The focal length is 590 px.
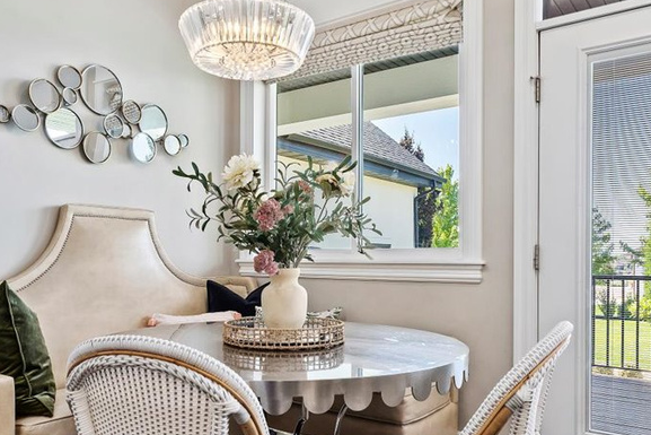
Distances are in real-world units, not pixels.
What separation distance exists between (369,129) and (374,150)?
12 cm

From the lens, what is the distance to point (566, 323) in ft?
4.80

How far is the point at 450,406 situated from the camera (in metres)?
2.67

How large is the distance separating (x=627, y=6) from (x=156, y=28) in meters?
2.30

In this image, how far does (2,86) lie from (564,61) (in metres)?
2.44

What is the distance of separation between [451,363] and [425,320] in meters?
1.32

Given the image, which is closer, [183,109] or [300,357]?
[300,357]

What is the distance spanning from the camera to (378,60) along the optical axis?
3.25 metres

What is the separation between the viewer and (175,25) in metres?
3.42

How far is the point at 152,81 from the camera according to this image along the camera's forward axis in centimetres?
324

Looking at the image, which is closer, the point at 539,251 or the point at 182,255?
the point at 539,251

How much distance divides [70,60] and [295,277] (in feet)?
5.76

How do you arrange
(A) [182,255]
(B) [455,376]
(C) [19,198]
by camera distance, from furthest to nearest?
(A) [182,255]
(C) [19,198]
(B) [455,376]

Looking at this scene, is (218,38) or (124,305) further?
(124,305)

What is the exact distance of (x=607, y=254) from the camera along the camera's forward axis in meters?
2.52

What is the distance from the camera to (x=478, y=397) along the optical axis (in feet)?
8.97

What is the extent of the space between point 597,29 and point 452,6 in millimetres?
695

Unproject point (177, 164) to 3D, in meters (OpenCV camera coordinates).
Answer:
(-0.85, -0.30, 3.36)

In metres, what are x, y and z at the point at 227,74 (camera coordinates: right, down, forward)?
(-0.40, -0.57, 2.38)

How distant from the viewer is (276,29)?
2161 millimetres

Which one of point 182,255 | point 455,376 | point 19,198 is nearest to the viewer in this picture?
point 455,376

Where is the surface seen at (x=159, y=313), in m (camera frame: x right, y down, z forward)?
(-0.85, 0.49, 2.93)

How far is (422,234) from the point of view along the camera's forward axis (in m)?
3.04
